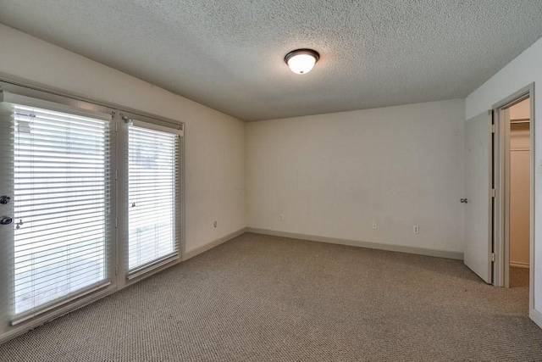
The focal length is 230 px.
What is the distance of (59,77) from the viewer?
2.17 meters

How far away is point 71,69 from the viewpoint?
2250 millimetres

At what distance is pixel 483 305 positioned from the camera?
2.33 meters

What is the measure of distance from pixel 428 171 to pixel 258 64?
324cm

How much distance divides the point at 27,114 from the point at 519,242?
240 inches

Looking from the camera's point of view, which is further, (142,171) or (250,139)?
(250,139)

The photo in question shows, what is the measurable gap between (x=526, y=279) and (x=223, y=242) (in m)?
4.50

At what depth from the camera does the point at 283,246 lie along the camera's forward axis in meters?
4.29

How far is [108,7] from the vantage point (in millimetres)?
1638

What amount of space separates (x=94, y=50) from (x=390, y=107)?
13.9 ft

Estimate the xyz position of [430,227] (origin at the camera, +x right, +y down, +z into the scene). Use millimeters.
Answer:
(2659, 776, 3775)

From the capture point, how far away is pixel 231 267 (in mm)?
3312

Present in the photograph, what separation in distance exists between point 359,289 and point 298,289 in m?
0.72

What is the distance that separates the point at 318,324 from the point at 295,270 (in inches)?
45.6

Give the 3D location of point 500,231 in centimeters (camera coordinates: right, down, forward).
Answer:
(274, 61, 271)

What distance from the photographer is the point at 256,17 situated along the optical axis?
174cm

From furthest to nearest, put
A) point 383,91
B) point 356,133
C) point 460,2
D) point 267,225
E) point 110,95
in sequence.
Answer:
point 267,225 → point 356,133 → point 383,91 → point 110,95 → point 460,2

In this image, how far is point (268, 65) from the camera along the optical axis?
2.52 meters

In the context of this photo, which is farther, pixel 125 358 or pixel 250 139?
pixel 250 139

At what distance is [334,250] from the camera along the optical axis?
13.3 feet

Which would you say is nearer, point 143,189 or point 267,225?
point 143,189

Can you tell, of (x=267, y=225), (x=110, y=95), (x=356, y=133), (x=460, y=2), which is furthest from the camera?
(x=267, y=225)

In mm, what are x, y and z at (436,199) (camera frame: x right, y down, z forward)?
(2723, 306, 3729)
